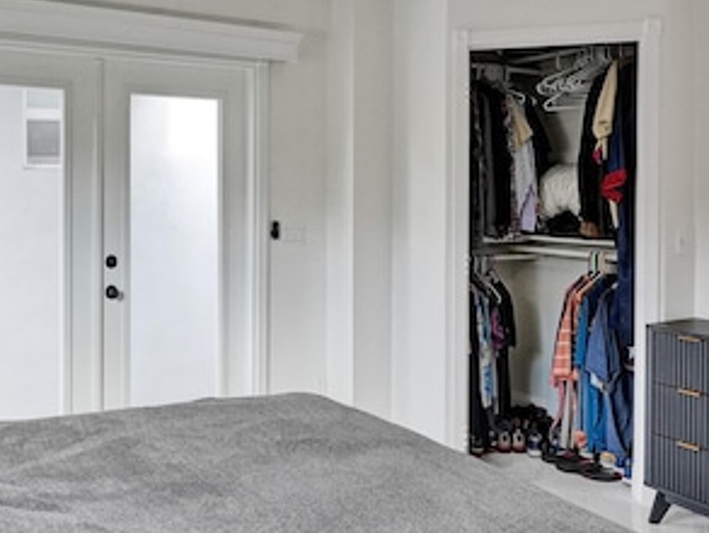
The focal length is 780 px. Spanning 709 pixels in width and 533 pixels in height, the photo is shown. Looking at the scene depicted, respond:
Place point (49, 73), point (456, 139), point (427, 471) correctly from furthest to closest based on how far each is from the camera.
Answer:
point (456, 139) → point (49, 73) → point (427, 471)

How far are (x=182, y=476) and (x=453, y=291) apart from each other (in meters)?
2.35

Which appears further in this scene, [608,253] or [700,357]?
[608,253]

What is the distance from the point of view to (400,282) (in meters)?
4.21

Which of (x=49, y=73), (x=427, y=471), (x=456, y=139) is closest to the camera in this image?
(x=427, y=471)

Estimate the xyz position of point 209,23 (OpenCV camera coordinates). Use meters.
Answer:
(-0.70, -1.17, 3.59)

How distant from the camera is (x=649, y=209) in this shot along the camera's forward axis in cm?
376

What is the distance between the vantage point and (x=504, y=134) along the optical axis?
428 cm

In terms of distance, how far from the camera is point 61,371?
3.48 meters

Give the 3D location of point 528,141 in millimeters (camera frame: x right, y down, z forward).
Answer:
(889, -669, 4259)

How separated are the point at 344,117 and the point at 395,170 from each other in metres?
0.39

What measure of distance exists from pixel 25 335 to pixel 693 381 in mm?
2818

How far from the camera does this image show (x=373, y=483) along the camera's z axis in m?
1.84

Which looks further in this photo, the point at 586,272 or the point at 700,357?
the point at 586,272

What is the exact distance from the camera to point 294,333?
13.8ft

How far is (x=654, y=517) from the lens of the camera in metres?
3.63

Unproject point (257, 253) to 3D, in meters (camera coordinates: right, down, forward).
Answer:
(-0.51, -0.07, 4.00)

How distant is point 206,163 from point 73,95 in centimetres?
77

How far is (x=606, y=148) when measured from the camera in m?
3.97

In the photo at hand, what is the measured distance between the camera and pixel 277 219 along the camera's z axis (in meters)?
4.06

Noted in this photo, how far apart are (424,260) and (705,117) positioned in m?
1.41

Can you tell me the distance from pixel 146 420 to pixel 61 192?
161cm
